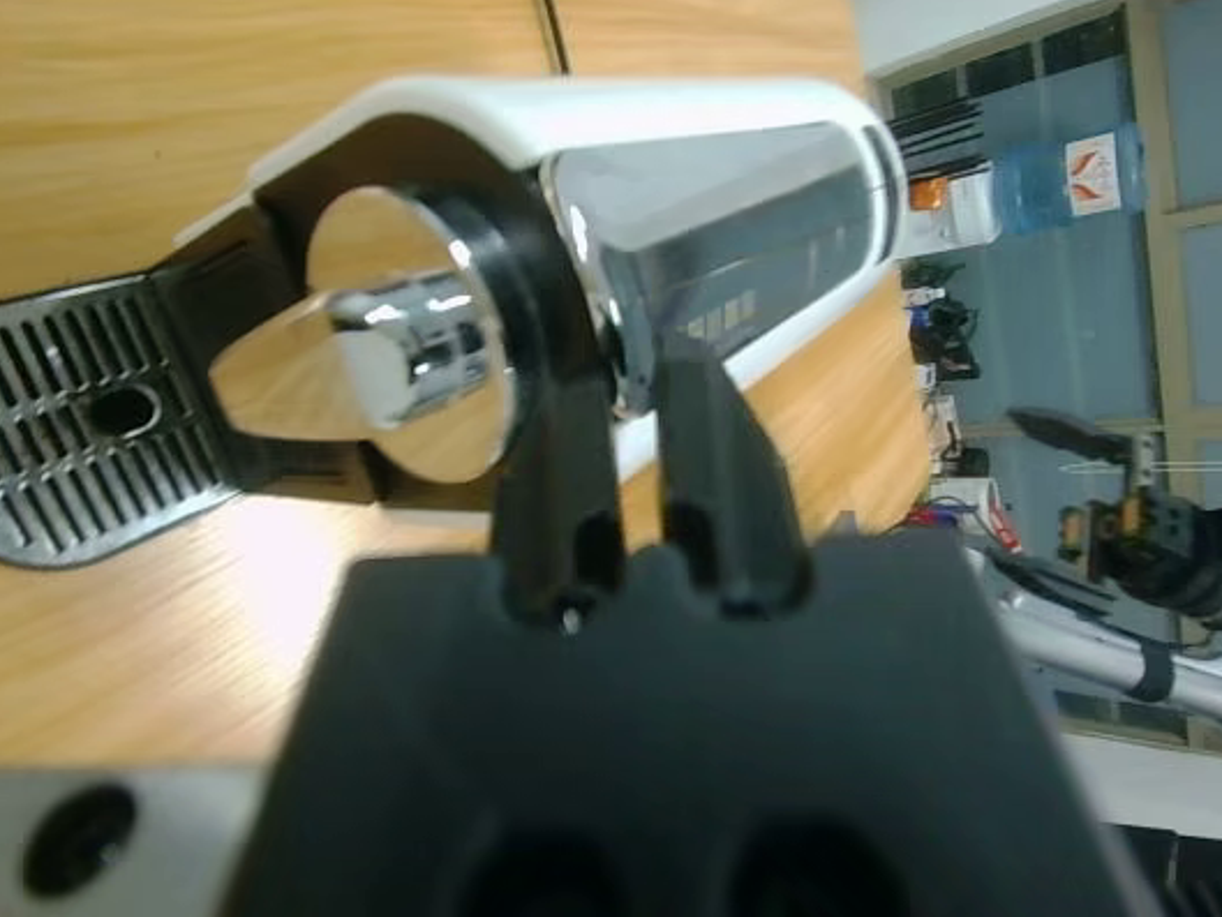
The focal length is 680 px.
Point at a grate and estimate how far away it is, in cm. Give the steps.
Location: (56, 430)
Edges: (0, 305), (112, 551)
Apparent size = √((112 - 0)² + (551 - 305)²) = 270 px
Physical size ≈ 8.2 cm
Distance = focal length × physical size / apparent size = 680 × 8.2 / 270 = 20.7 cm
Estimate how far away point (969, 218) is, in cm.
200.4
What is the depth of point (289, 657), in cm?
28.7
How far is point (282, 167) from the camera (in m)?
0.162
